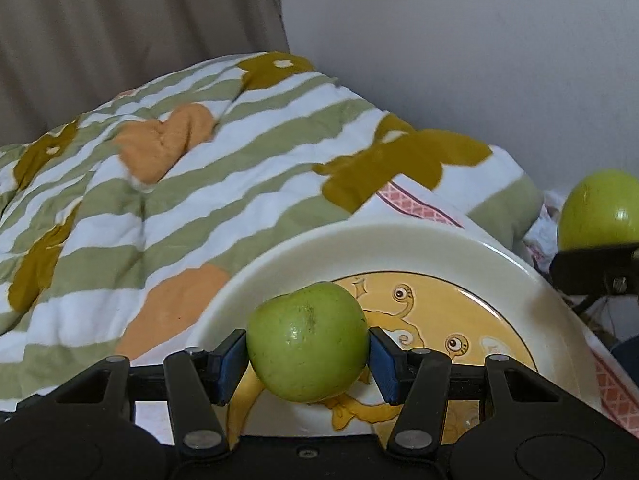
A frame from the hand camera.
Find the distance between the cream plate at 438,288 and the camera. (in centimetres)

Around 19.5 centimetres.

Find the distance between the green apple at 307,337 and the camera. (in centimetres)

Around 12.9 centimetres.

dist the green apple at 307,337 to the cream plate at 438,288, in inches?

Around 3.9 inches.

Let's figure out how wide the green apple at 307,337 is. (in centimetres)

Around 4.8 centimetres.

